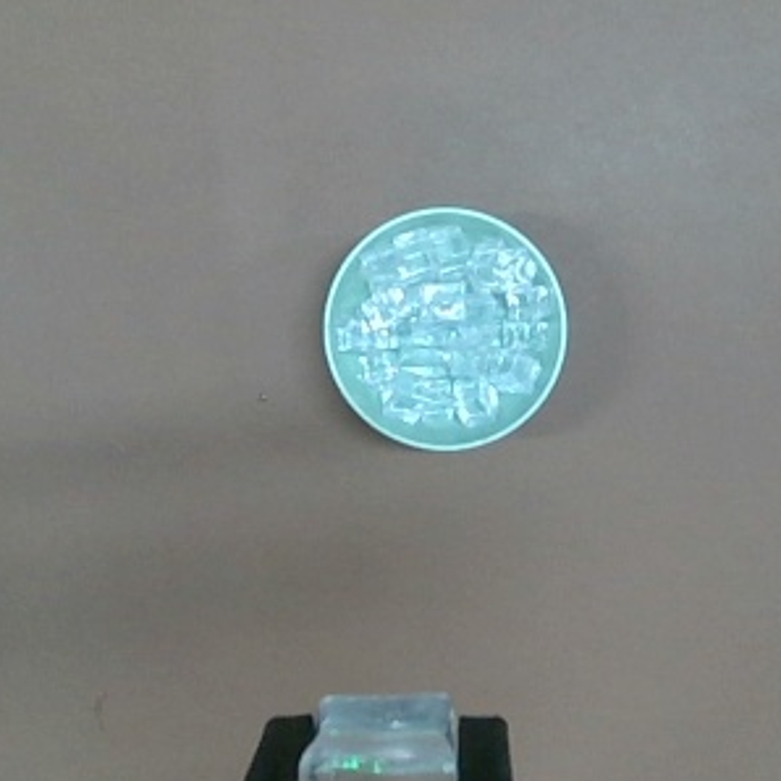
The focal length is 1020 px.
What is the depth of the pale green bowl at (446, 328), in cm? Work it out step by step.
Real size: about 13.7 cm
Edges: (445, 208), (445, 452)
Apparent size = 452 - 208 = 244 px
Depth = focal length * real size / apparent size = 1020 * 13.7 / 244 = 57.3 cm
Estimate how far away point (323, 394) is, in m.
0.621
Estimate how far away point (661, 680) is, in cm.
64.8
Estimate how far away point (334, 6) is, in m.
0.588
